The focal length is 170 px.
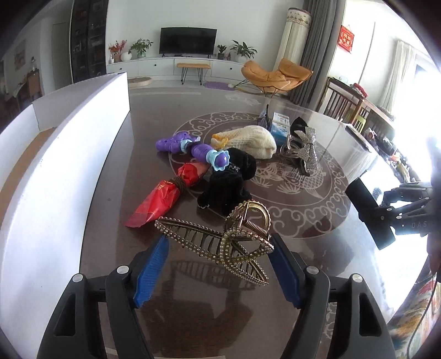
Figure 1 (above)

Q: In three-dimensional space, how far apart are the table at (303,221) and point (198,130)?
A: Roughly 23.8 cm
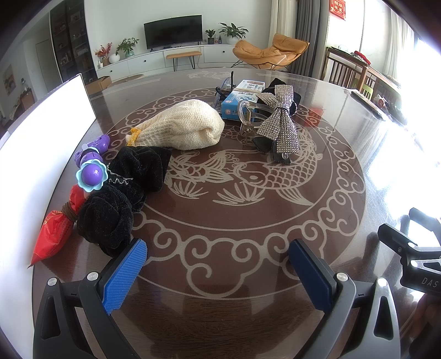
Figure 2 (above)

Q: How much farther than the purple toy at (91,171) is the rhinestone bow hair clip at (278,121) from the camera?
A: Roughly 4.4 cm
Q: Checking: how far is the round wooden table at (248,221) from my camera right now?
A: Roughly 12.8 cm
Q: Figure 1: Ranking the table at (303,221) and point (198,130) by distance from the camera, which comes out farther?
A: Point (198,130)
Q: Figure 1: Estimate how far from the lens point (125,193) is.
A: Roughly 19.1 cm
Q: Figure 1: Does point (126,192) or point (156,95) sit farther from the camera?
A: Point (156,95)
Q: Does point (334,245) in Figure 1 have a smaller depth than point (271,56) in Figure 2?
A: Yes
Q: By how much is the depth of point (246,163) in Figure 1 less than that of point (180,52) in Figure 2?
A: 165.2 cm
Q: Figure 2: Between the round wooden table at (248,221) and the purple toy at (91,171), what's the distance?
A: Roughly 12.3 cm
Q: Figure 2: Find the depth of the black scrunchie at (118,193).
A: Roughly 10.7 cm
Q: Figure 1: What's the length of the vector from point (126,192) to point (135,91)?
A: Roughly 44.5 cm
